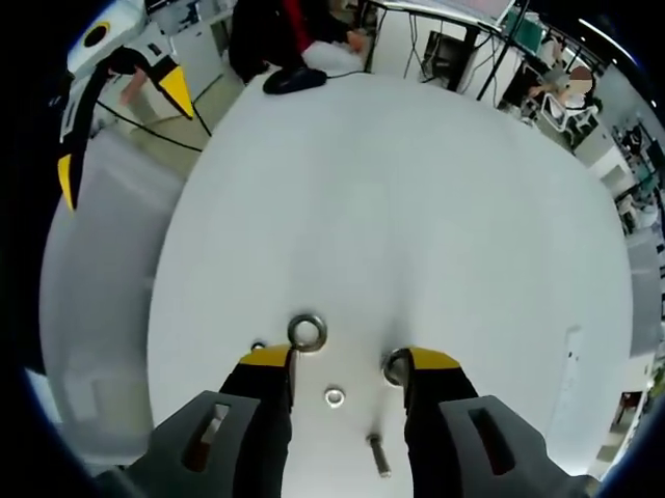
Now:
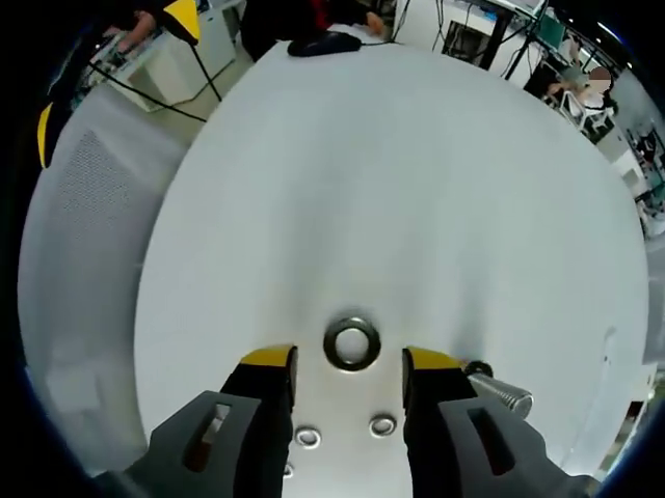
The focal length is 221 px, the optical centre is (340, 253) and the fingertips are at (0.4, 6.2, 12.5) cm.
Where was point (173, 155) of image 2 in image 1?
[172, 189]
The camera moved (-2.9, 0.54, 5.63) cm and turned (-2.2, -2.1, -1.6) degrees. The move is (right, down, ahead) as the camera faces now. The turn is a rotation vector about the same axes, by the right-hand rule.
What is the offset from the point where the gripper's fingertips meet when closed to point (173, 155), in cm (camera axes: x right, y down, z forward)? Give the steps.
In image 1: (172, 189)
Lens distortion: too large to triangulate
Depth by eye ≈ 17.2 cm
Right of the camera ≈ -18.3 cm
Down from the camera ≈ -10.8 cm
Offset = (right, down, depth) - fingertips = (-18.3, -10.8, 17.2) - (0.4, 6.2, 12.5) = (-18.7, -17.0, 4.7) cm
Between the fingers? no
